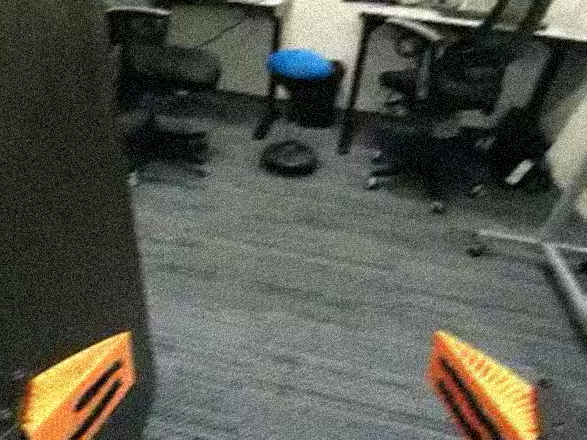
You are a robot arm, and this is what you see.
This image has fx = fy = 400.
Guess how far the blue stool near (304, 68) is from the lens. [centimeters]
193 cm, roughly.

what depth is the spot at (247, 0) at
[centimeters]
It's roughly 226 cm from the lens.

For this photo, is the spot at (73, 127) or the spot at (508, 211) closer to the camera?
That would be the spot at (73, 127).

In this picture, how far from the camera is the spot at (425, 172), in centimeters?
Close to 237 cm.

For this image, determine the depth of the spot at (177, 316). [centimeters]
131 cm.

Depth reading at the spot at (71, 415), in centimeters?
13 cm.

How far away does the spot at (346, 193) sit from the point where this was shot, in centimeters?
216 cm.

